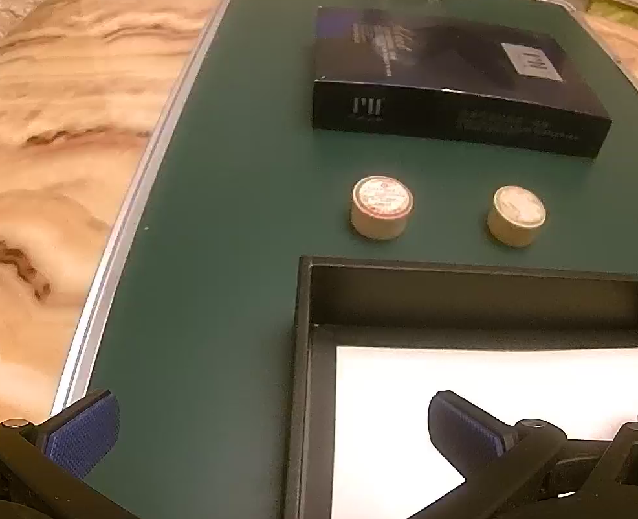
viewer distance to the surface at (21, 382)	26.3 cm.
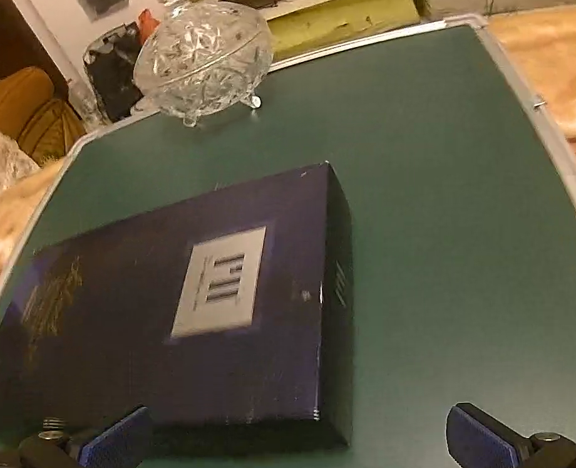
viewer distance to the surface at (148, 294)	27.1 cm.
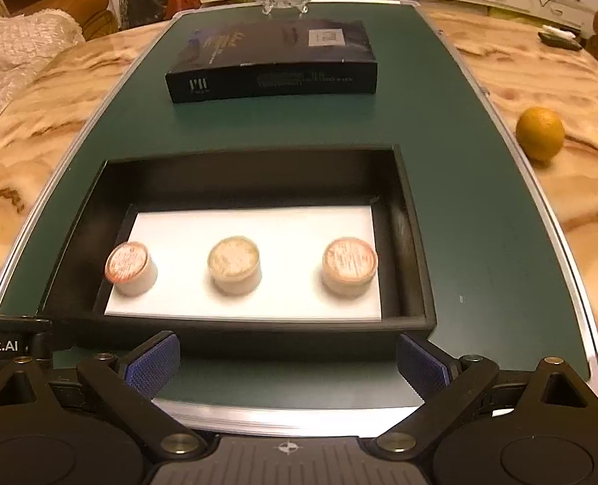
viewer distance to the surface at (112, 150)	42.0 cm.
